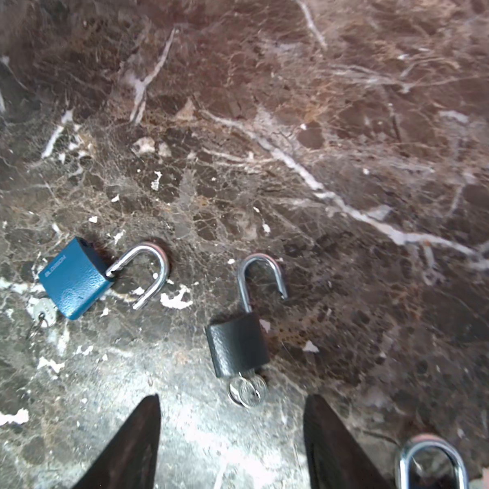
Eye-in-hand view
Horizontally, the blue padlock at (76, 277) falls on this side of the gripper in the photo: left
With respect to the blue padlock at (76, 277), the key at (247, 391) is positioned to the right in the frame.
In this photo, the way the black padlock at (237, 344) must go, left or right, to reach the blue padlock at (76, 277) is left.
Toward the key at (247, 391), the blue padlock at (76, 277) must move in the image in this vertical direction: down.
